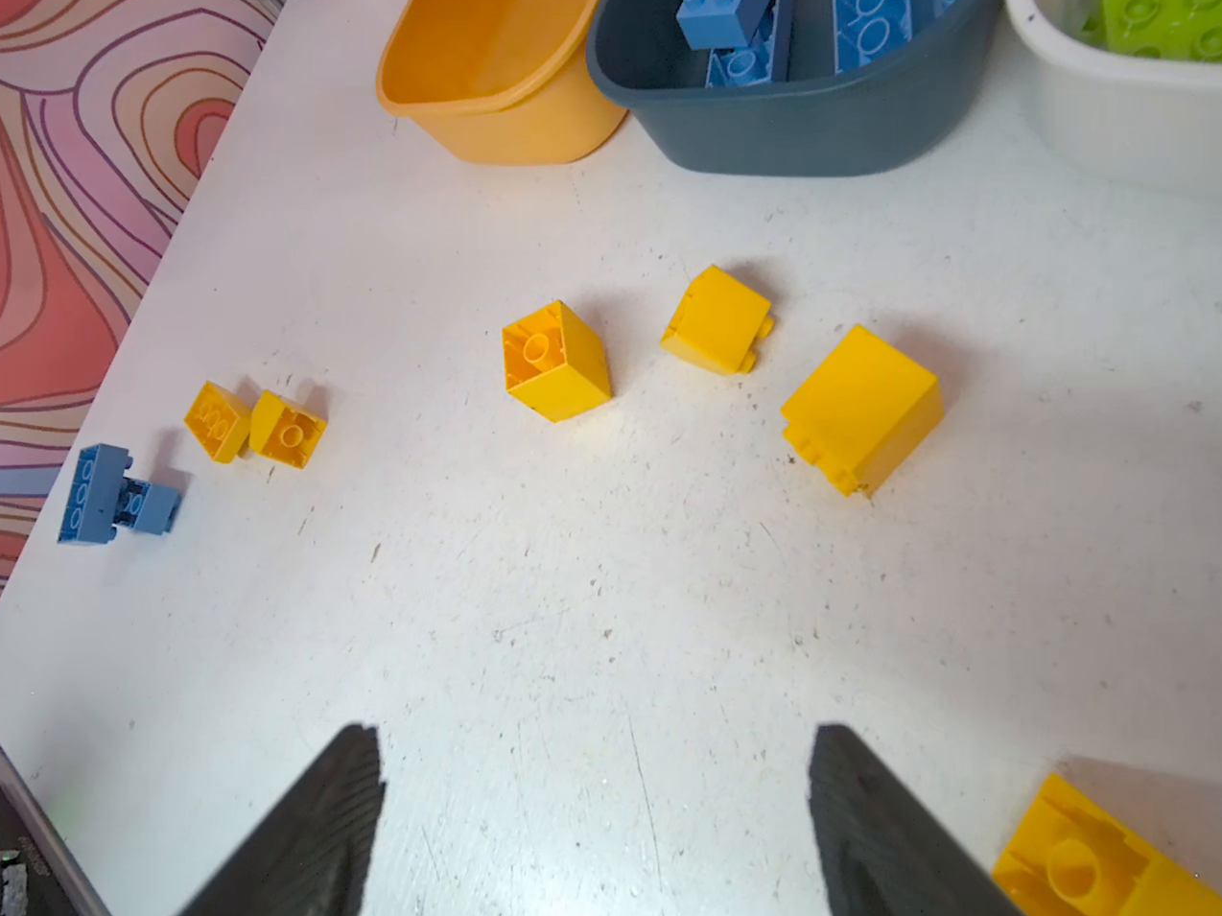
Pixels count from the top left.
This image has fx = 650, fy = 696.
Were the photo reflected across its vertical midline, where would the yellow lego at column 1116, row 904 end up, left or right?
left

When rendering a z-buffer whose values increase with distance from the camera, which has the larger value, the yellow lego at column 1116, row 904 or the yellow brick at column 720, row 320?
the yellow brick

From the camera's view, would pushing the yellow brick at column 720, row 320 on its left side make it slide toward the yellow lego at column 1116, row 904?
yes

